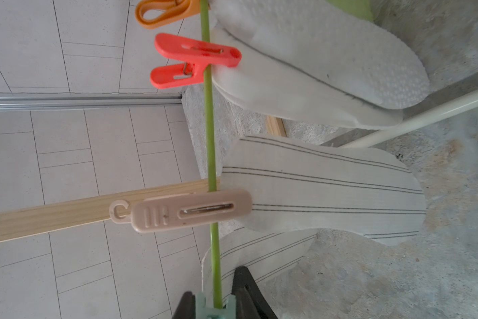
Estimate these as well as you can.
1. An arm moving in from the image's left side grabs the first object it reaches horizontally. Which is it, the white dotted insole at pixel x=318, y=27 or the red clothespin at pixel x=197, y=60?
The red clothespin.
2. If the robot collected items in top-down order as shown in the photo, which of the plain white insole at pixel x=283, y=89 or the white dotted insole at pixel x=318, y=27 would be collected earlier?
The white dotted insole.
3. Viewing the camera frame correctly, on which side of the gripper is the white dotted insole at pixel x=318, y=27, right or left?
Right.
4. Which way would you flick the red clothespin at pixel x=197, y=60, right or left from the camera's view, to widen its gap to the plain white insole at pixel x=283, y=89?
Left.
